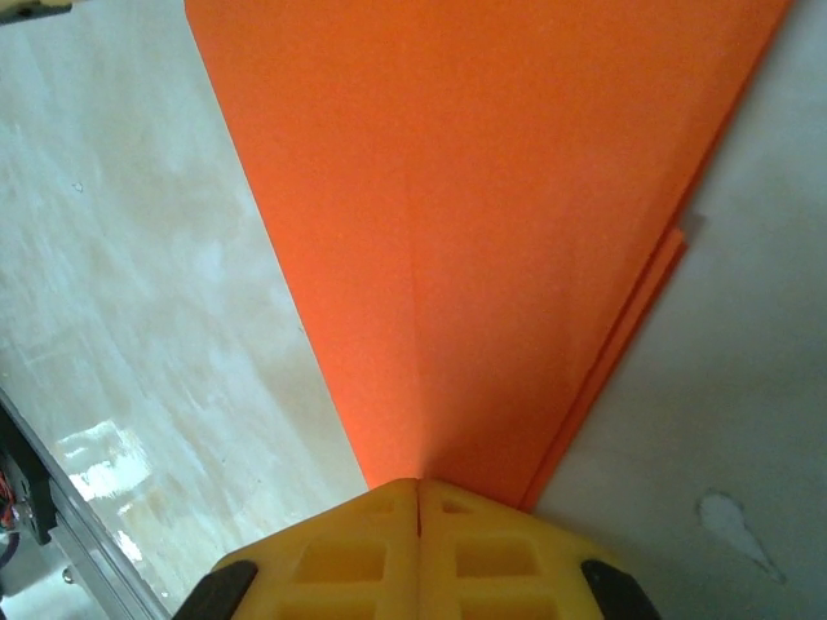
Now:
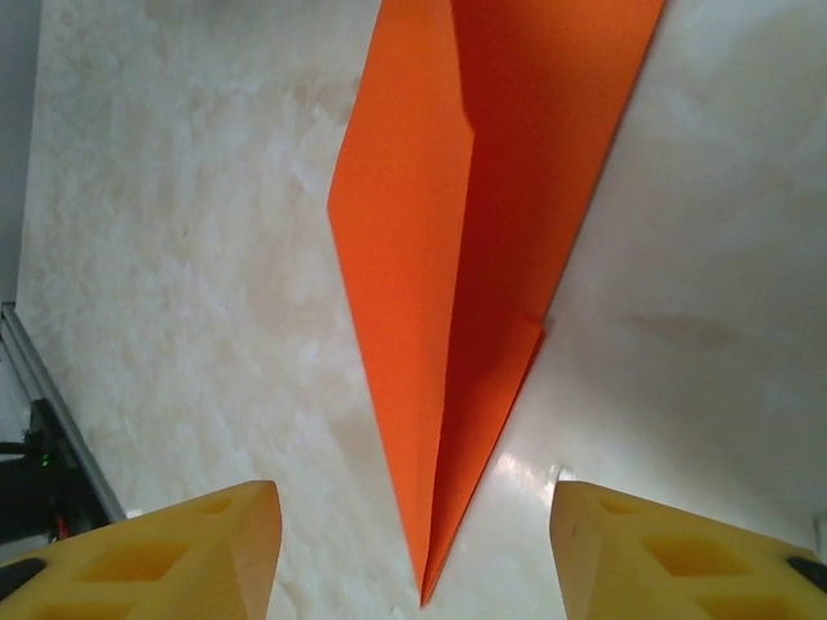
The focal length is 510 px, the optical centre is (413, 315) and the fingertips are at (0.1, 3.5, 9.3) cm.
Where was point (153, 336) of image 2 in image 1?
[11, 238]
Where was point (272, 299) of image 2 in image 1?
[137, 172]
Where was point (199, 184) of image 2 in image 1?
out of view
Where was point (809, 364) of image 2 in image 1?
out of view
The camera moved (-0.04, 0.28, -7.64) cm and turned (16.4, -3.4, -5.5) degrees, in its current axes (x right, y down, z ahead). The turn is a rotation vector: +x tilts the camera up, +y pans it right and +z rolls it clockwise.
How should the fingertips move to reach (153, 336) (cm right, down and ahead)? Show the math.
Same point in image 1: (11, 238)
Lens distortion: small
Without the rotation = (11, 238) rotated by (-16.4, 3.4, 5.5) degrees = (64, 350)
Disparity in x = 64 - 153 = -89 px
Pixels from centre = 64 - 413 = -349 px
Depth = (focal length * move right - pixels from centre * move ahead) / disparity = (510 * (-0.04) - (-349) * (-7.64)) / (-89) = (-20.4 - 2666.36) / (-89) = -2686.76 / (-89) = 30.2 cm
Right of the camera ≈ -15.6 cm
Down from the camera ≈ 1.2 cm
Offset = (right, down, depth) - fingertips = (-15.6, 1.2, 30.2) - (0.1, 3.5, 9.3) = (-15.7, -2.3, 20.9) cm
Between the fingers? no
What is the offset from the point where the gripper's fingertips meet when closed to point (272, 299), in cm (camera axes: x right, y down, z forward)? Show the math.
Same point in image 1: (137, 172)
Lens distortion: small
Without the rotation = (137, 172) rotated by (-16.4, 3.4, 5.5) degrees = (193, 301)
Disparity in x = 193 - 272 = -79 px
Pixels from centre = 193 - 413 = -220 px
Depth = (focal length * move right - pixels from centre * move ahead) / disparity = (510 * (-0.04) - (-220) * (-7.64)) / (-79) = (-20.4 - 1680.8) / (-79) = -1701.2 / (-79) = 21.5 cm
Right of the camera = (x - centre x) * depth / focal length = (272 - 413) * 21.5 / 510 = -5.9 cm
Down from the camera = (y - centre y) * depth / focal length = (299 - 315) * 21.5 / 510 = -0.7 cm
Offset = (right, down, depth) - fingertips = (-5.9, -0.7, 21.5) - (0.1, 3.5, 9.3) = (-6.0, -4.2, 12.2) cm
Between the fingers? no
